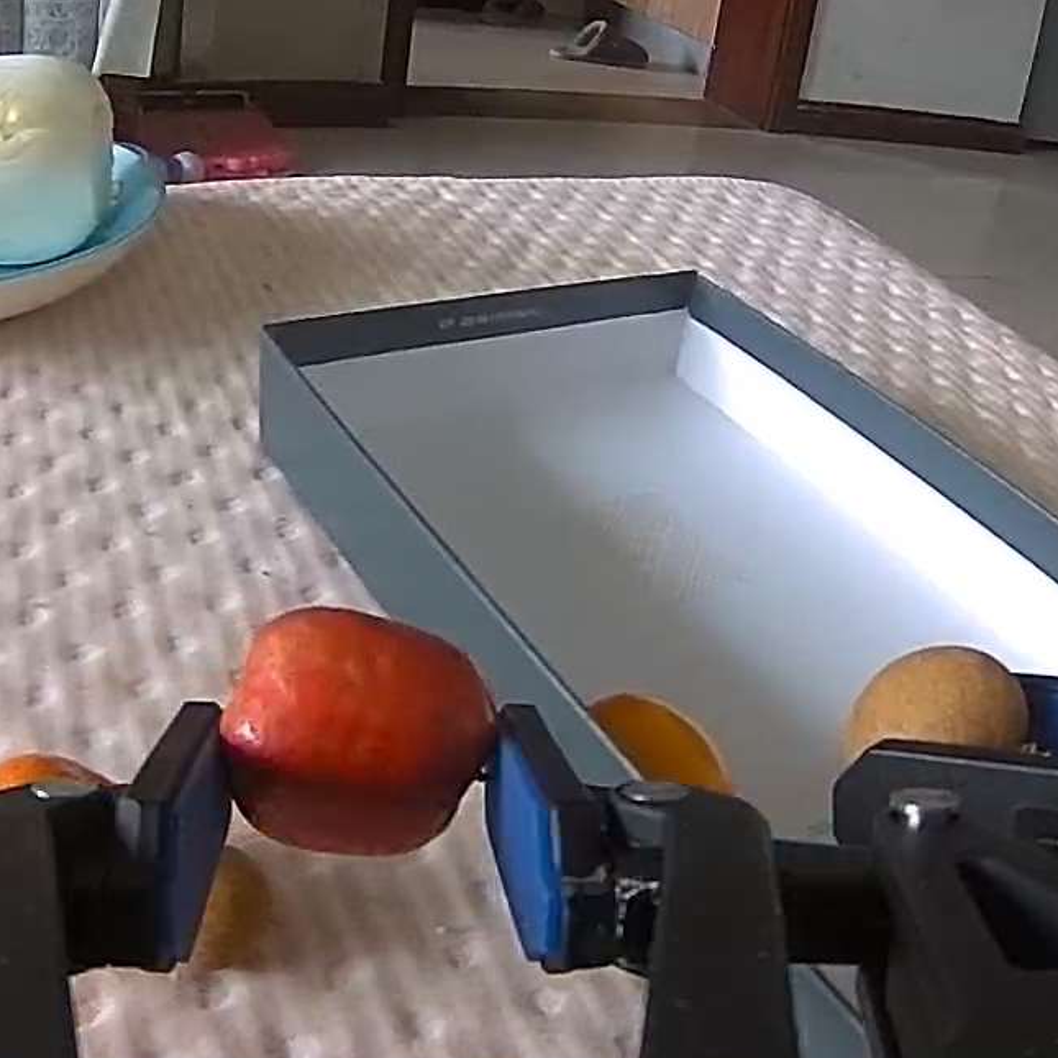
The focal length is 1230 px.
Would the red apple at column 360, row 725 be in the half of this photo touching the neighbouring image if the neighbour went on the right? No
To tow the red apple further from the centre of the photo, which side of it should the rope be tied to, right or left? Left
